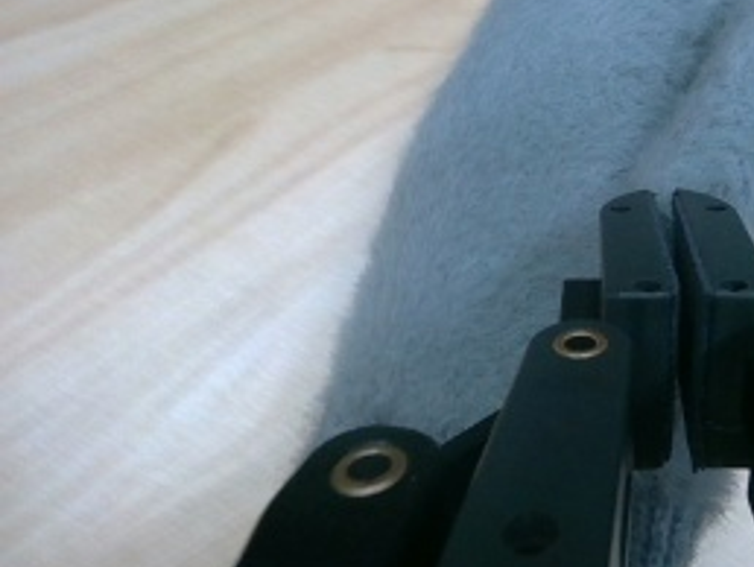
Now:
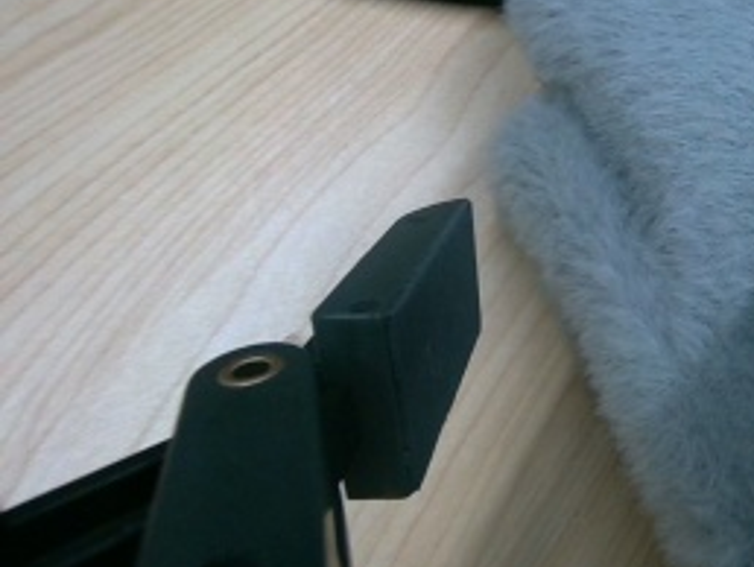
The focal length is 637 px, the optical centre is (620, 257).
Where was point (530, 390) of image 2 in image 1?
out of view
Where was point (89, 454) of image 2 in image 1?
hidden
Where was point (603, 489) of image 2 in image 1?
out of view
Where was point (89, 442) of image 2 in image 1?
hidden
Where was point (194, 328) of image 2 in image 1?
hidden
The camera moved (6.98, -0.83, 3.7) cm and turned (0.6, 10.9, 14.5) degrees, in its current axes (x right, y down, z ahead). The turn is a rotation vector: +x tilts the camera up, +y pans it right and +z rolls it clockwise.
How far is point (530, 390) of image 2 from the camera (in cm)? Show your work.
Same point in image 1: out of view, so can't triangulate
Estimated depth ≈ 15.0 cm
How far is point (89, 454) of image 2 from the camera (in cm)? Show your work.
Same point in image 1: hidden, so can't triangulate
Estimated depth ≈ 12.3 cm
